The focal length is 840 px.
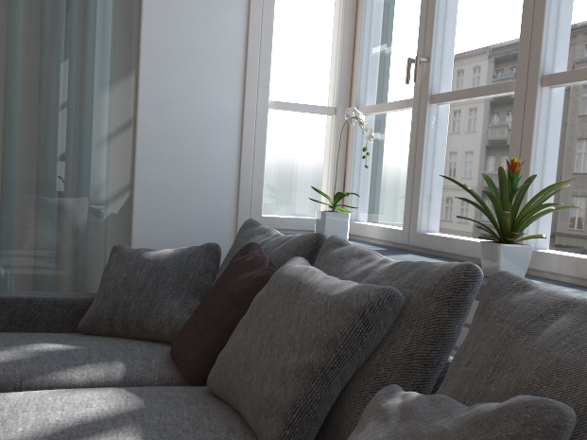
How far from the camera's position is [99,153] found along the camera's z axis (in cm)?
347

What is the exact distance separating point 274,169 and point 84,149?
2784 centimetres

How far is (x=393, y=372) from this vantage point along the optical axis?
1.72m

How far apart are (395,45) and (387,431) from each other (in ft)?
90.4

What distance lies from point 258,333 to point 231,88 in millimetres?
1779

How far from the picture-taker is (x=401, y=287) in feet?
6.05

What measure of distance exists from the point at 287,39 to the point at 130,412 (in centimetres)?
2980

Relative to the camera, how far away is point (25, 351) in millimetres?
2635

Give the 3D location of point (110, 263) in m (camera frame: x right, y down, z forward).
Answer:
(-0.69, 0.17, 3.17)

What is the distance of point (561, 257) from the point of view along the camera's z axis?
89.7 inches

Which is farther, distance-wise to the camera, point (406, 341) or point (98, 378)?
point (98, 378)

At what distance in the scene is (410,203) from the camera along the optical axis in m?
3.17

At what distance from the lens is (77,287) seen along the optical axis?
3474 mm

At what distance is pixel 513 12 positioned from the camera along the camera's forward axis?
2637 centimetres

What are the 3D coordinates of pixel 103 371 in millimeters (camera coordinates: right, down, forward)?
(-568, 452, 2482)

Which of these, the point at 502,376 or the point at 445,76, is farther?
the point at 445,76

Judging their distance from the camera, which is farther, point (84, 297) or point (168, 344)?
point (84, 297)

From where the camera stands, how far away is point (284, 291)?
2.11m

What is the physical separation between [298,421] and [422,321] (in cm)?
33

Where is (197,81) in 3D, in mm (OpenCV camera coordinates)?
(-405, -578, 3585)

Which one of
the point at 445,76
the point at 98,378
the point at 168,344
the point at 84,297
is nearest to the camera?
the point at 98,378

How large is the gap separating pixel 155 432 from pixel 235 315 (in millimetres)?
603

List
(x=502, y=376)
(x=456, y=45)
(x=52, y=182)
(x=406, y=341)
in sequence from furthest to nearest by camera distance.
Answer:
1. (x=456, y=45)
2. (x=52, y=182)
3. (x=406, y=341)
4. (x=502, y=376)
